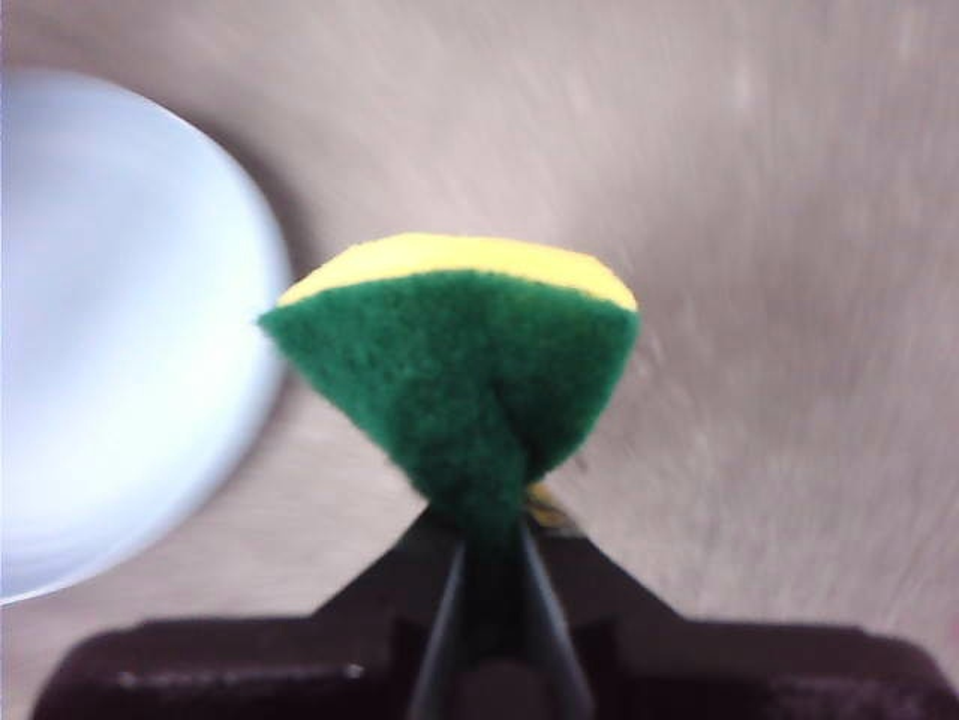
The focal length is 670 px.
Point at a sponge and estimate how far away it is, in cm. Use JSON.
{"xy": [474, 353], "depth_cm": 9.7}
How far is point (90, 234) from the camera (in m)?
0.275
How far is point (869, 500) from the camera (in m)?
0.268
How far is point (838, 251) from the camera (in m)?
0.289
